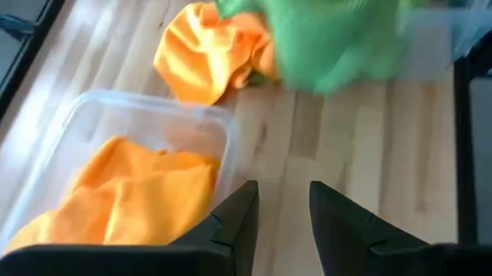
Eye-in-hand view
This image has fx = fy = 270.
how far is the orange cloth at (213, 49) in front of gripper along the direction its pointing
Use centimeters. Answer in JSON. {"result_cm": 34.7}
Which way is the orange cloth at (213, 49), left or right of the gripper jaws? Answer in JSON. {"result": "left"}
